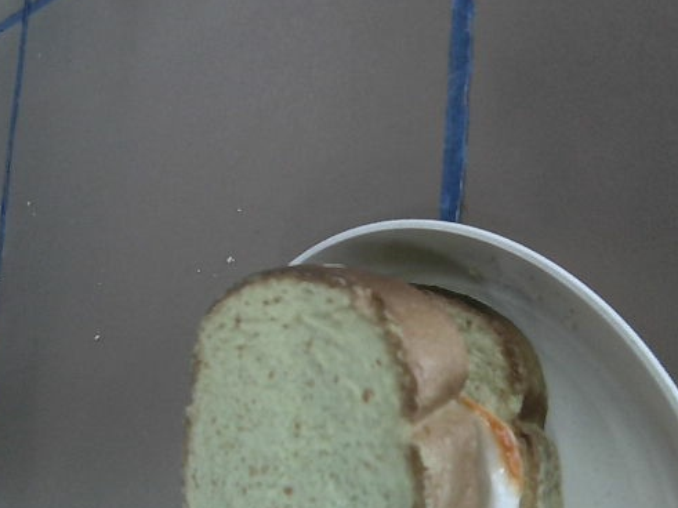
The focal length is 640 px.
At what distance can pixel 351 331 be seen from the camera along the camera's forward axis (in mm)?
163

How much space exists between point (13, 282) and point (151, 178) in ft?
0.601

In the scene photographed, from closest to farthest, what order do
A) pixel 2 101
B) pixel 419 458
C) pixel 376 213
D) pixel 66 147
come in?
pixel 419 458 < pixel 376 213 < pixel 66 147 < pixel 2 101

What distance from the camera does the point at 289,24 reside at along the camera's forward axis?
305 mm

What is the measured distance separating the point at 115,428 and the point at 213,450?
0.632ft

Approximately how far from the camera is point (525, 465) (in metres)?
0.175

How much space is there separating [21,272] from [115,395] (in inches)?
6.21

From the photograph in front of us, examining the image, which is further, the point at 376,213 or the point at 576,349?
the point at 376,213

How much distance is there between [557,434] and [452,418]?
52 millimetres

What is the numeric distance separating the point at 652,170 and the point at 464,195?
6.4cm

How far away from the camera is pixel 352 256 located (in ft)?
0.755

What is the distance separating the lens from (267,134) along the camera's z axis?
30.6 cm

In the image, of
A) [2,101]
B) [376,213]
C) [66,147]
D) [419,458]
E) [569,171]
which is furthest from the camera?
[2,101]

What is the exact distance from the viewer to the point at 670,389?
0.160m

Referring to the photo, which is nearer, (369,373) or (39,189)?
(369,373)

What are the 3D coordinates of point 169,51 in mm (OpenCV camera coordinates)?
(-97, -115, 371)

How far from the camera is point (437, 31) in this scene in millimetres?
247

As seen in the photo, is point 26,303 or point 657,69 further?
point 26,303

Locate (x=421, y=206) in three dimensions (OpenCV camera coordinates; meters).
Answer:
(0.031, -0.018, 0.242)

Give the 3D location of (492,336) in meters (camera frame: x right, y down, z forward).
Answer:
(0.046, 0.025, 0.190)

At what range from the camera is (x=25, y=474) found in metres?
0.429

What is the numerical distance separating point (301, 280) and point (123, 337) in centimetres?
22.5

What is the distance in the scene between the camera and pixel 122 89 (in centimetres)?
40.2
